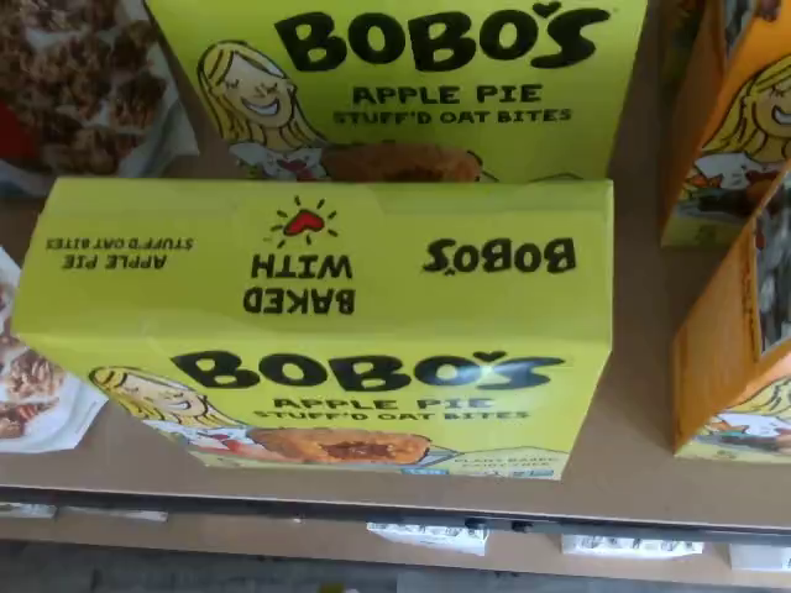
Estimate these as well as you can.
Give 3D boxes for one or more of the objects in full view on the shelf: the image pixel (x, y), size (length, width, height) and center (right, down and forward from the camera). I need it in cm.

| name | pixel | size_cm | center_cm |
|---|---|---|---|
| yellow-green snack box | [451, 329] | [15.0, 5.5, 15.4] | [-1.3, 2.4, 26.0] |

